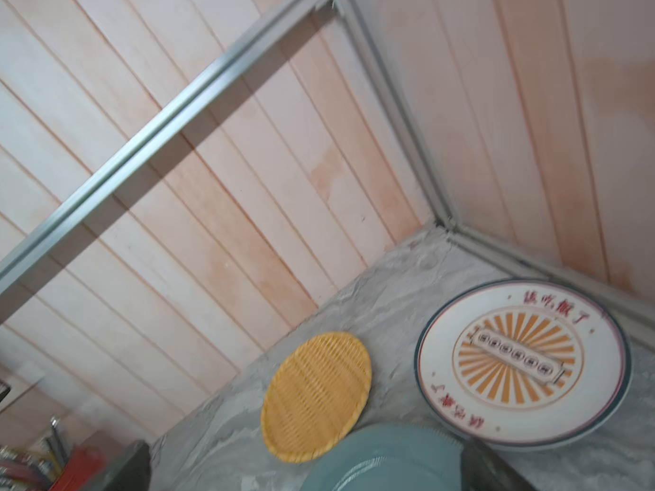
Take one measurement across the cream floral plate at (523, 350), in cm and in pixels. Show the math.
Actual span ≈ 17.0 cm
Opposite edges: (522, 279), (522, 448)
Span in pixels = 448 − 279 = 169 px
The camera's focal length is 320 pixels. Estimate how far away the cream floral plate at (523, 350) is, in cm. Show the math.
Depth = focal length × actual span / span in pixels = 320 × 17.0 / 169 = 32.2 cm
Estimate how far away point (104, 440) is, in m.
0.64
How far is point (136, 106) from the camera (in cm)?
46.0
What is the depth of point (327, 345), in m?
0.49
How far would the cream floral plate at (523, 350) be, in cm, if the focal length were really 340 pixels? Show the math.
Depth = focal length × actual span / span in pixels = 340 × 17.0 / 169 = 34.2 cm
